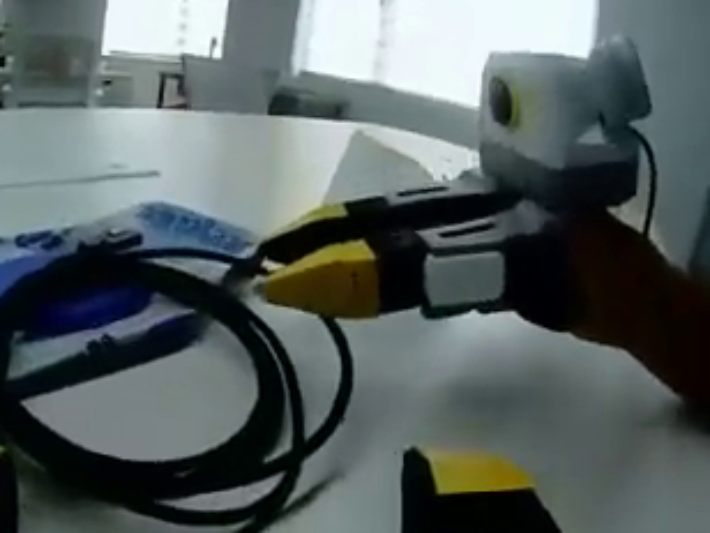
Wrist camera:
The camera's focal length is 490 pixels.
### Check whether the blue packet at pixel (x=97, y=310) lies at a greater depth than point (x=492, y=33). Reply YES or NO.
NO

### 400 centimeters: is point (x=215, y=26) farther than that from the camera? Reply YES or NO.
NO

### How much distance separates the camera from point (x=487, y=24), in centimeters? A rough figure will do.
219 centimeters

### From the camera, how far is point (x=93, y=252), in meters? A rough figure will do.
0.20 meters

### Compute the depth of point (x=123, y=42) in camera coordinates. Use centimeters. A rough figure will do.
379 centimeters

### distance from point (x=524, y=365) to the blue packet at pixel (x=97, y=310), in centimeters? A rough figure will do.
23 centimeters

